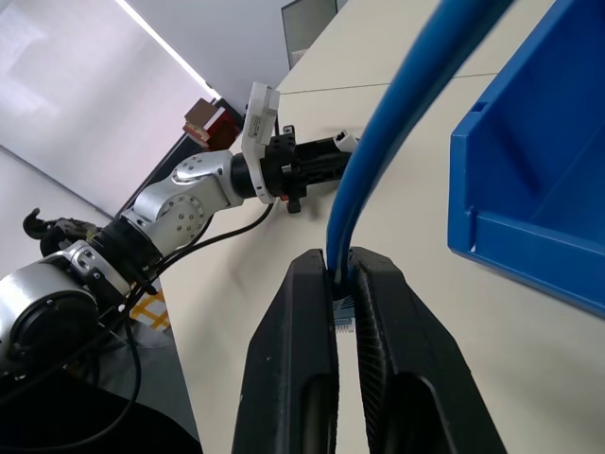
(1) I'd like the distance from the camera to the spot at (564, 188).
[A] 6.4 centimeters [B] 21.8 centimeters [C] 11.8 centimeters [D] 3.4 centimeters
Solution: [B]
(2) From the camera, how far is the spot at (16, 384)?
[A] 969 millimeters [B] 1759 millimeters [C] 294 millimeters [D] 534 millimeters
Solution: [C]
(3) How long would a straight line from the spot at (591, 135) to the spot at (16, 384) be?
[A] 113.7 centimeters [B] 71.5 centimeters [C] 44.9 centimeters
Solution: [C]
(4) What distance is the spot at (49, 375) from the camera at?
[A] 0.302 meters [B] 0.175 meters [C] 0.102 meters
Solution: [A]
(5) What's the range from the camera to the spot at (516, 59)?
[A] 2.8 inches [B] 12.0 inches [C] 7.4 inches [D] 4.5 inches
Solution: [C]
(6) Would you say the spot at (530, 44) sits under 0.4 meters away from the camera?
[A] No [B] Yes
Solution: [B]
